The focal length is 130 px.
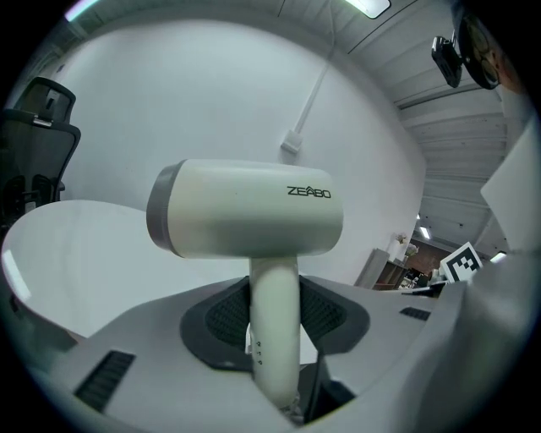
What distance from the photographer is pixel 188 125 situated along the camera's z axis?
18.21 inches

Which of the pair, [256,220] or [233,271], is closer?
[256,220]

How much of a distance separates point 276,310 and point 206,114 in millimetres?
741

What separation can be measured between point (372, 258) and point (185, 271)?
1.340 m

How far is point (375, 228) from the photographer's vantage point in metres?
0.899

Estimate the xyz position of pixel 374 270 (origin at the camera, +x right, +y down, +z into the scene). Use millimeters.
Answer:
(852, 458, 830)

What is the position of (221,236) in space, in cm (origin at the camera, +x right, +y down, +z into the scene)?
(-3.1, 1.3, 7.5)

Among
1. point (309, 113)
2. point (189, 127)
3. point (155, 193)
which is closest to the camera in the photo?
point (155, 193)

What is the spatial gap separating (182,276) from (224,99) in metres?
0.888

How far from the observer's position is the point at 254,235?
78 millimetres

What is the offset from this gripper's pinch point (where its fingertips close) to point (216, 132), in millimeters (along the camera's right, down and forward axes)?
(-260, -436, 395)

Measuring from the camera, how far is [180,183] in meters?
0.069

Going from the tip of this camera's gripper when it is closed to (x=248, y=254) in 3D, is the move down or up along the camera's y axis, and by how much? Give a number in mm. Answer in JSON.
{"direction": "up", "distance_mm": 25}

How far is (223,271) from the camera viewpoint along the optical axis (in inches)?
21.14

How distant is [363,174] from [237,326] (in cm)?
103.2

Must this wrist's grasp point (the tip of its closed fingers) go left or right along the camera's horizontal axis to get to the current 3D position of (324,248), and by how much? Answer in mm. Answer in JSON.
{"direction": "right", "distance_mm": 35}

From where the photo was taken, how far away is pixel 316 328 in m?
0.068

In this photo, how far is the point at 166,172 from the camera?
0.250ft

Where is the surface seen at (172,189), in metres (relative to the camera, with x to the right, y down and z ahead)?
(-0.061, -0.016, 0.067)

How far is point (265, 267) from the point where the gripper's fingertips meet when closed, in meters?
0.026

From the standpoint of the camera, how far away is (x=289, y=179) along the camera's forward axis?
0.086 m

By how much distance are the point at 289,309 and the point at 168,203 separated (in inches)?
4.32

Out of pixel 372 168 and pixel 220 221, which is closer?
pixel 220 221

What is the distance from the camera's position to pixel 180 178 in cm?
7.0

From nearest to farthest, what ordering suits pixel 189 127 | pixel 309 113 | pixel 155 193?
pixel 155 193, pixel 189 127, pixel 309 113

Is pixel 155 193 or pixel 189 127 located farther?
pixel 189 127

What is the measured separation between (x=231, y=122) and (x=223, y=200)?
63.5 cm
